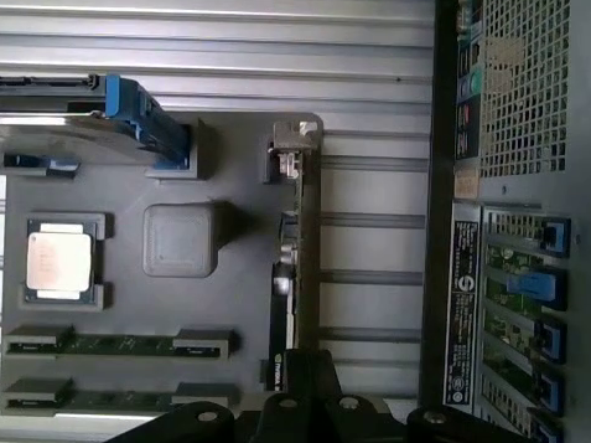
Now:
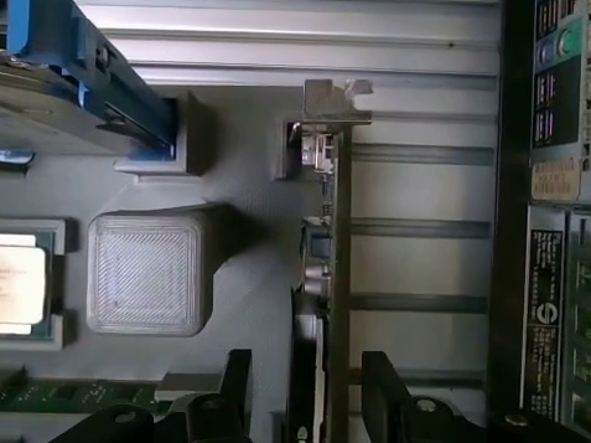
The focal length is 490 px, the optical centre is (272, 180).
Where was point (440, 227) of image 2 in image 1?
[389, 219]
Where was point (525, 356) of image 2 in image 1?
[450, 315]
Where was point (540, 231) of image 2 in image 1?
[461, 222]
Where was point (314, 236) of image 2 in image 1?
[286, 223]
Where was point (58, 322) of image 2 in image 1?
[100, 290]
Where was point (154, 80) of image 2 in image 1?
[170, 106]
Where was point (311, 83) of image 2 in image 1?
[279, 123]
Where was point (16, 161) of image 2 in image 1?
[65, 169]
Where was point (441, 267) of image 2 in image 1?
[390, 250]
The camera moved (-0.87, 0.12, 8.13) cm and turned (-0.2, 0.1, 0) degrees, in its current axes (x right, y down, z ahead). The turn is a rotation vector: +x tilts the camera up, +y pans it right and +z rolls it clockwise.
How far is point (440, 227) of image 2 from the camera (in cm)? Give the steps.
Match in image 1: (389, 219)
Lens distortion: small
Without the rotation = (389, 219) rotated by (0.2, -0.1, 0) degrees = (388, 217)
Disparity in x = 388 - 440 = -52 px
Pixels from centre = 388 - 272 = 116 px
Depth = (focal length * move right - pixels from centre * move ahead) / disparity = (490 * (-0.87) - 116 * 8.13) / (-52) = (-426.3 - 943.08) / (-52) = -1369.38 / (-52) = 26.3 cm
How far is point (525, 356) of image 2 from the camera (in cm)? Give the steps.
Match in image 1: (450, 315)
Lens distortion: small
Without the rotation = (450, 315) rotated by (0.2, -0.1, 0) degrees = (449, 313)
Disparity in x = 449 - 525 = -76 px
Pixels from centre = 449 - 272 = 177 px
Depth = (focal length * move right - pixels from centre * move ahead) / disparity = (490 * (-0.87) - 177 * 8.13) / (-76) = (-426.3 - 1439.01) / (-76) = -1865.31 / (-76) = 24.5 cm
